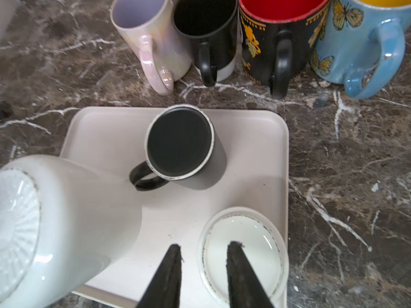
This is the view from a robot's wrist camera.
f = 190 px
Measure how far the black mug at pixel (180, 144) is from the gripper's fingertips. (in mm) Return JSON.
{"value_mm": 120}
